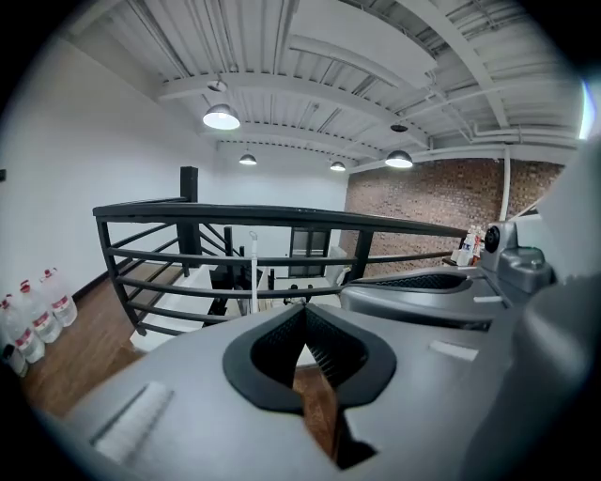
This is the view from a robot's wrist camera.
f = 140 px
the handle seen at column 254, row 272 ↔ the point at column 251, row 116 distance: 4.03 m
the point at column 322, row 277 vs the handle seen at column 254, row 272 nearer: the handle seen at column 254, row 272
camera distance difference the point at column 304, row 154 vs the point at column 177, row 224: 4.11 m
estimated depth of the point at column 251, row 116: 2.80 m
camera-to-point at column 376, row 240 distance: 4.48 m
